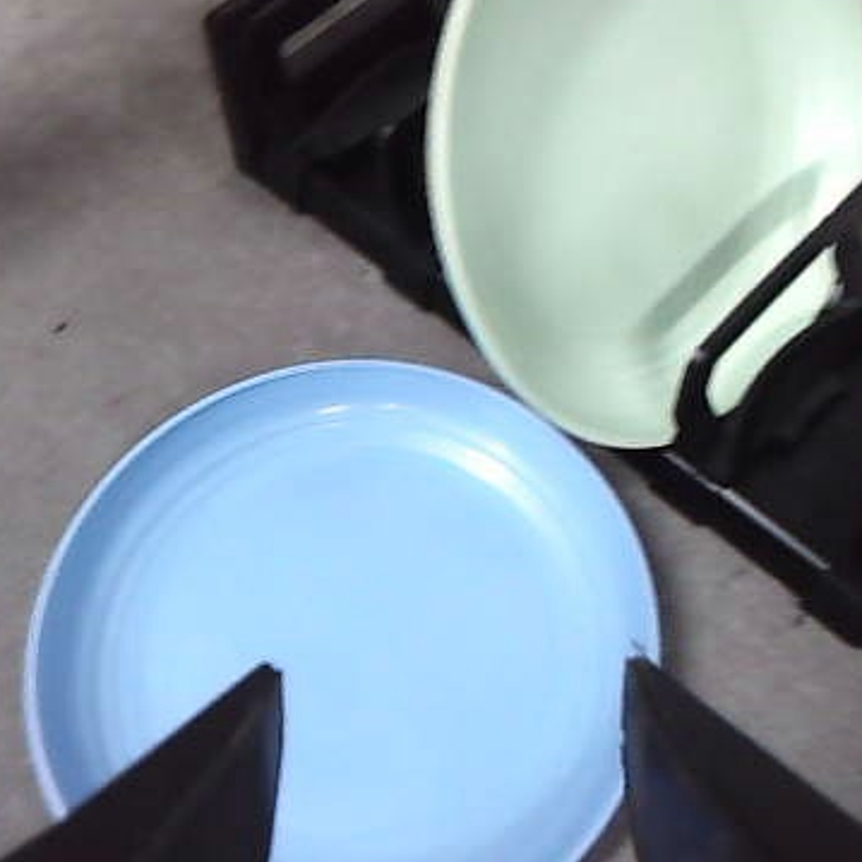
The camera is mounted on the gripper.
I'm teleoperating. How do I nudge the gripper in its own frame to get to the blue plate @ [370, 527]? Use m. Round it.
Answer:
Left 0.03 m / down 0.09 m / forward 0.24 m
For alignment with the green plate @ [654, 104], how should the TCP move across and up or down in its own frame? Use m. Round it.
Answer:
Right 0.07 m / up 0.04 m
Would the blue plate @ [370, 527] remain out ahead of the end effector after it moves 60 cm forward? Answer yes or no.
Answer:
No
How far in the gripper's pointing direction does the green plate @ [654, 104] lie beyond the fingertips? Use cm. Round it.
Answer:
About 29 cm
